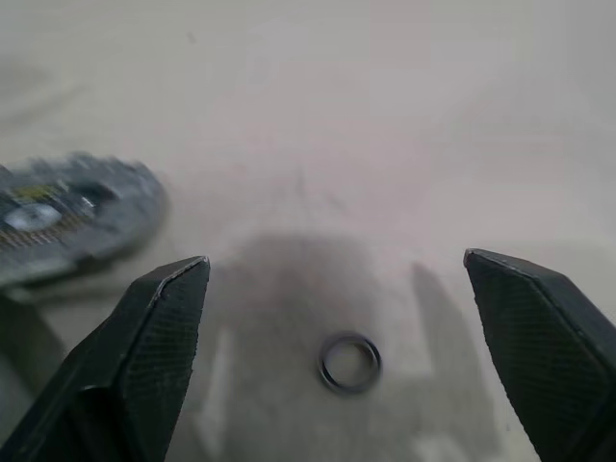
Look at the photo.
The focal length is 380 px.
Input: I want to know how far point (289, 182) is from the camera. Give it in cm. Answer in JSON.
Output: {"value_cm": 17.1}
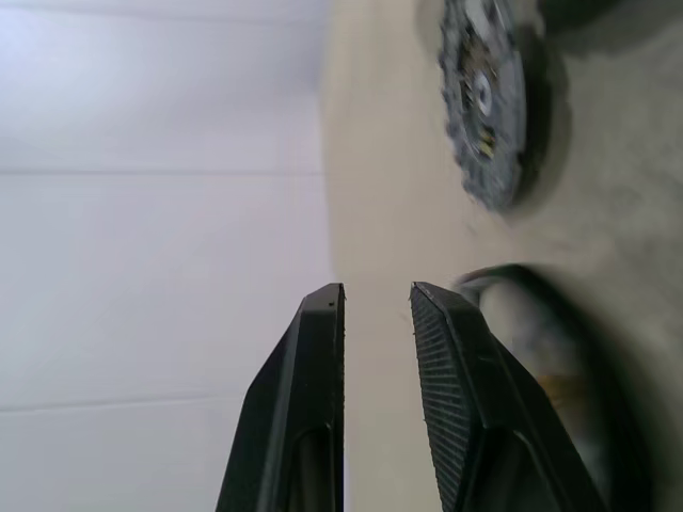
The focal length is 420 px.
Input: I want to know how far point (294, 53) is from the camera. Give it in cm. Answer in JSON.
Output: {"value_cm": 82.7}
